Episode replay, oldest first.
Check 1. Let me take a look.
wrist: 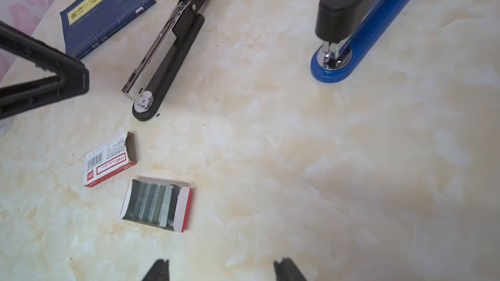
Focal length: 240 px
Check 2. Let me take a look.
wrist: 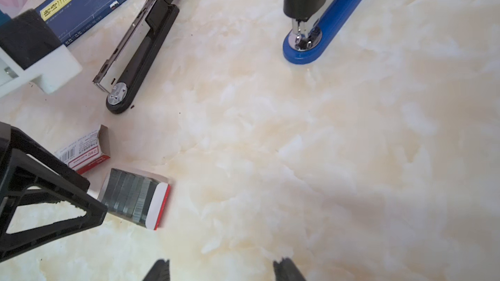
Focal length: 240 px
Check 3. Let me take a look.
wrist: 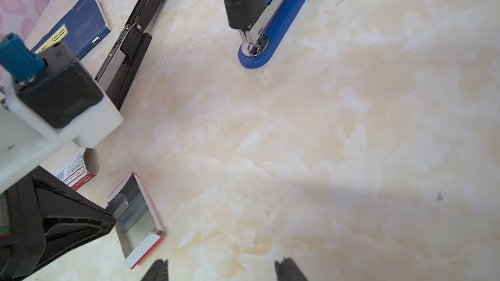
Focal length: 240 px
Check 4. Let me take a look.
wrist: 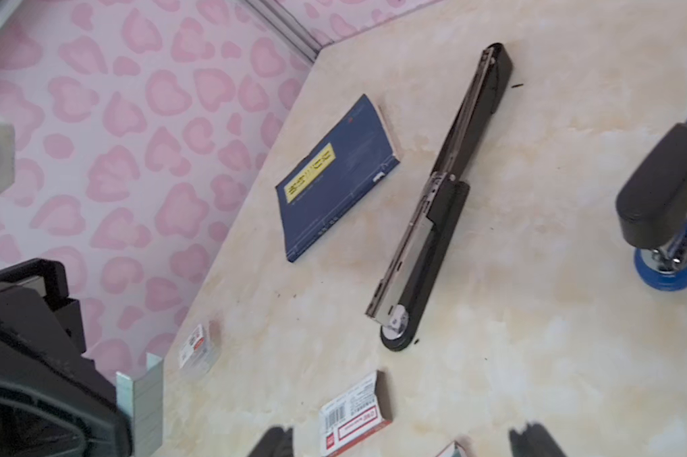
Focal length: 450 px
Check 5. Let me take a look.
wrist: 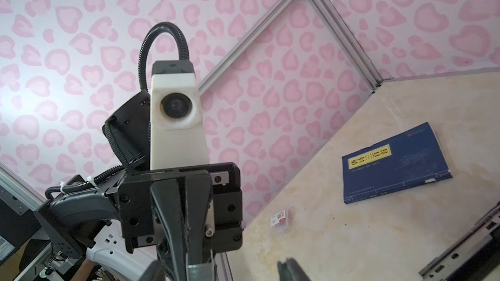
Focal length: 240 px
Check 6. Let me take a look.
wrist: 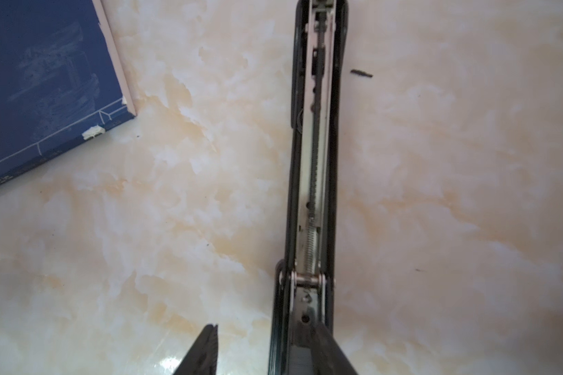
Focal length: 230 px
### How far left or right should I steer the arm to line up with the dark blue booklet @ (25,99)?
left: 16.2 centimetres

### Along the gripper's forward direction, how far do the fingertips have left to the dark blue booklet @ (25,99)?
11.3 centimetres

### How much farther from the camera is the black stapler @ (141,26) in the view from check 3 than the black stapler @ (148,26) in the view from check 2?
4.7 centimetres

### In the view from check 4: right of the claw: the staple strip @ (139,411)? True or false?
false

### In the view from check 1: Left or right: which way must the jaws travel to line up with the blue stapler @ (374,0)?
right

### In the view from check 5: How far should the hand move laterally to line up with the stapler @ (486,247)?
right: 33.4 centimetres

